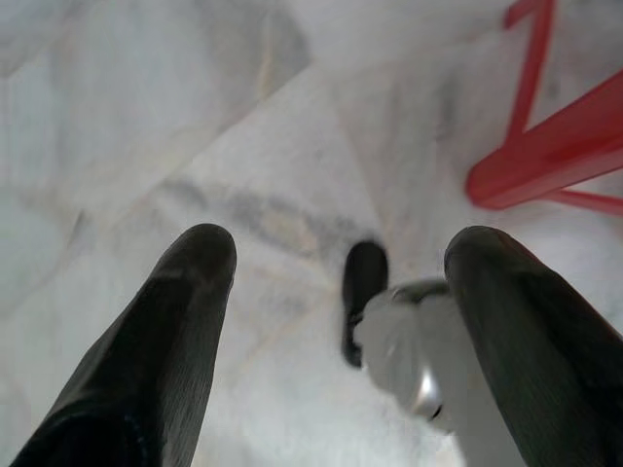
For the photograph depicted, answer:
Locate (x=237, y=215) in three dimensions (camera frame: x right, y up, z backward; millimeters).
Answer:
(-127, 30, -651)

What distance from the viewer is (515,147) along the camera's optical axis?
0.50m

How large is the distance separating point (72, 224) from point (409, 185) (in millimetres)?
573

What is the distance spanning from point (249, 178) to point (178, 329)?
1.982ft

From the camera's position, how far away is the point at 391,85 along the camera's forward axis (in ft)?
2.11

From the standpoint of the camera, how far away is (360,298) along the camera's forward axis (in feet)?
1.96

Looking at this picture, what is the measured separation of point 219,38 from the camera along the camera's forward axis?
0.67m

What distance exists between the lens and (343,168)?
0.64 metres

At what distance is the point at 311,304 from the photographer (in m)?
0.64

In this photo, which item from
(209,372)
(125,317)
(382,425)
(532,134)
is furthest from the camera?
(382,425)

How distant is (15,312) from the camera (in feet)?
2.23

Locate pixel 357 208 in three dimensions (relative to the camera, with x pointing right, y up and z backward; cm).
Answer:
(7.0, 4.0, -63.7)

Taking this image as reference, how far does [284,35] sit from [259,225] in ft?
1.05

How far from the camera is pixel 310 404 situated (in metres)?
0.63

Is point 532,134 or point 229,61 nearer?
point 532,134

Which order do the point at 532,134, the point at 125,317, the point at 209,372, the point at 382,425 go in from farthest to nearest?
the point at 382,425, the point at 532,134, the point at 209,372, the point at 125,317

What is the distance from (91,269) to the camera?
0.67 metres

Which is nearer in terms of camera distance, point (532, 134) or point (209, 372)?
point (209, 372)

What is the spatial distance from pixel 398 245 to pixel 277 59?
367 millimetres

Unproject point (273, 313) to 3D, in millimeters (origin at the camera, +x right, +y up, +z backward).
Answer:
(-66, -129, -638)

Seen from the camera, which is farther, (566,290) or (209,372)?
(209,372)

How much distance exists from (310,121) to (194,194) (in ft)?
0.74

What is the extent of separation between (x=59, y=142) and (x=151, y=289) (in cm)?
76.3
